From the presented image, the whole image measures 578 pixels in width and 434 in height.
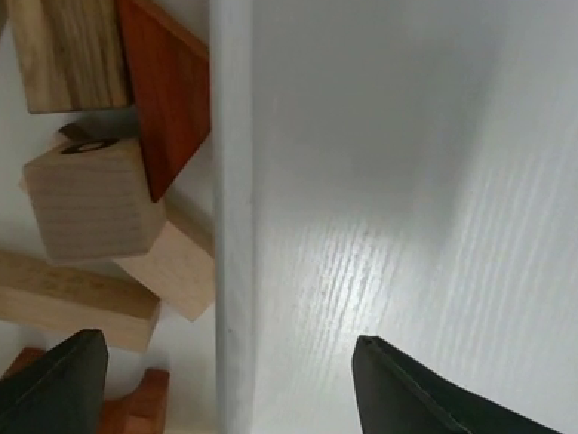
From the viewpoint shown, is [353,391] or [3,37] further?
[353,391]

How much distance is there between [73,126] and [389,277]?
0.390 ft

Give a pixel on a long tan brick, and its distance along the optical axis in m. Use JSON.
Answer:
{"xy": [62, 3], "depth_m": 0.153}

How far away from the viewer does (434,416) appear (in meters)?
0.09

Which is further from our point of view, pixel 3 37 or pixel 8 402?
pixel 3 37

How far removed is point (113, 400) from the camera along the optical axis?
0.23 metres

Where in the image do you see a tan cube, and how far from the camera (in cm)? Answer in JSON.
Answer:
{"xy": [92, 197], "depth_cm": 15.7}

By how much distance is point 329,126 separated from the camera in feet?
0.64

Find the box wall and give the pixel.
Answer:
(231,129)

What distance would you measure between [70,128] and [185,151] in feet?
0.15

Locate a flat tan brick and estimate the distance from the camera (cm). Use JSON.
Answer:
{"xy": [43, 295], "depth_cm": 18.7}

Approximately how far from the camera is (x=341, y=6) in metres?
0.18

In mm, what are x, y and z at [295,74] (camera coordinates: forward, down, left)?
(190, -45, -2)

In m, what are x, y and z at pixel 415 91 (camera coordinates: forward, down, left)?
(0.189, -0.039, -0.039)

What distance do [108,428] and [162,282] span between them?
6.5 cm

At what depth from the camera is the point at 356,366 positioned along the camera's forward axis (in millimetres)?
146

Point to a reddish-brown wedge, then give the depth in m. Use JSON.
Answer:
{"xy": [166, 76], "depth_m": 0.160}

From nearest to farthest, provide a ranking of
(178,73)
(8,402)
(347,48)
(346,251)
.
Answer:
(8,402)
(178,73)
(347,48)
(346,251)

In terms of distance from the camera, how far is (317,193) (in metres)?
0.20

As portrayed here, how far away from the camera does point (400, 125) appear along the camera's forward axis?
0.19m

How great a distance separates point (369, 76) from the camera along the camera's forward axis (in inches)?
7.42

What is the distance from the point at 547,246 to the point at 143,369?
0.15 m
